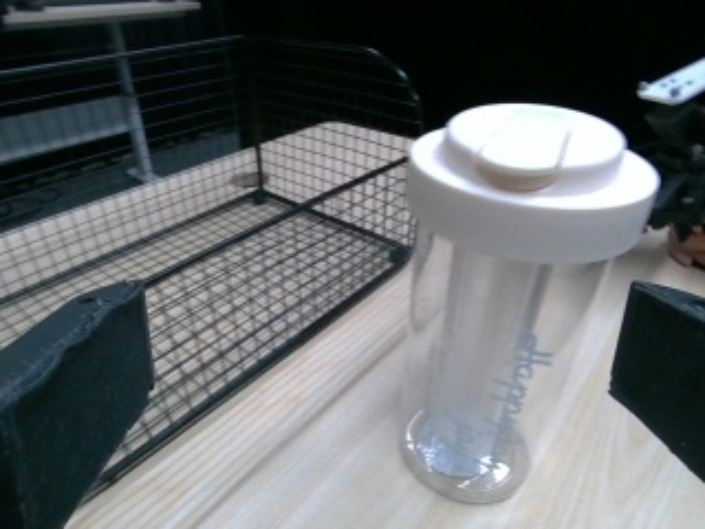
* **farther from viewpoint the spot at pixel (377, 221) vs the spot at pixel (236, 486):** the spot at pixel (377, 221)
* **farther from lens, the spot at pixel (380, 329) or the spot at pixel (452, 245):** the spot at pixel (380, 329)
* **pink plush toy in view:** NO
